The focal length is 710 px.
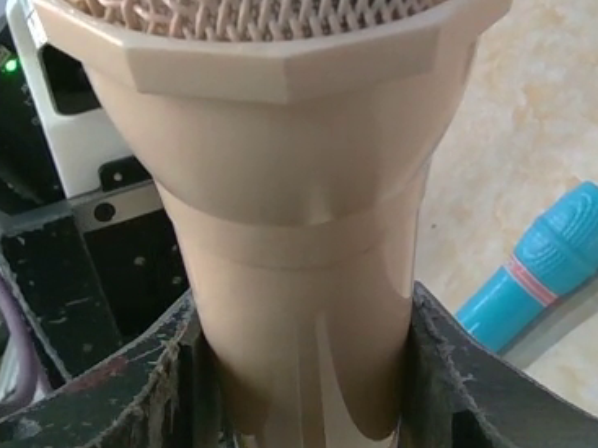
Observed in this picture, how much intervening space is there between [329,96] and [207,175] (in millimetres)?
18

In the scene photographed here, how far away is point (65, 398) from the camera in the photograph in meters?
0.089

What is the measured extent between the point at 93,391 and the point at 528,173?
0.455 m

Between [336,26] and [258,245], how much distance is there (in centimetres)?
3.2

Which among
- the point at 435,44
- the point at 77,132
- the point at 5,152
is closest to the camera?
the point at 435,44

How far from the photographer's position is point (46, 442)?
0.071 metres

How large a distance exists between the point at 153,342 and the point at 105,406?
2.3 cm

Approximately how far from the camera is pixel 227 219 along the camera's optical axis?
86mm

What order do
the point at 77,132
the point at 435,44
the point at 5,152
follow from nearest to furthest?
1. the point at 435,44
2. the point at 77,132
3. the point at 5,152

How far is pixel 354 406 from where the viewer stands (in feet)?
0.373

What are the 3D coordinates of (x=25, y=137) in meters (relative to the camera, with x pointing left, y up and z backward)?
(0.097, 0.031, -0.255)

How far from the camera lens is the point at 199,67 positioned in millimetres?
68

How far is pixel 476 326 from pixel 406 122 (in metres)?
0.356

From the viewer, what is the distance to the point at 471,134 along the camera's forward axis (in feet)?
1.890

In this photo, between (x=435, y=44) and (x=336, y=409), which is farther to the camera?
(x=336, y=409)

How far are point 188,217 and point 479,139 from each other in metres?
0.503

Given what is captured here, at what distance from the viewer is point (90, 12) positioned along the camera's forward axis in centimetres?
7.2

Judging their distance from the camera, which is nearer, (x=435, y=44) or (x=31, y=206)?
(x=435, y=44)

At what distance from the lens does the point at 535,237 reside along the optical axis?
40.0 cm

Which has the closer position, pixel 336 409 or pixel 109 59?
pixel 109 59

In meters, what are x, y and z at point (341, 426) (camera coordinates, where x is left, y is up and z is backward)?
(-0.007, -0.033, -0.116)

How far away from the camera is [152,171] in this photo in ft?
0.283

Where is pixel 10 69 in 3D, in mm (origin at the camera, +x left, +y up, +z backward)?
(99, 54, -245)
